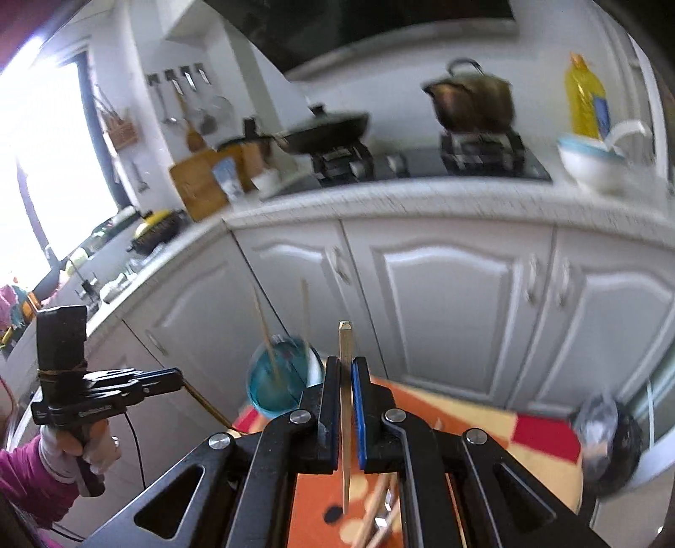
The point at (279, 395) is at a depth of 371 mm.
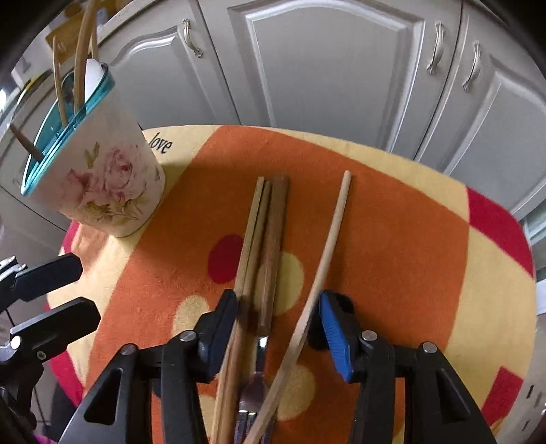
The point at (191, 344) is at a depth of 72 mm.
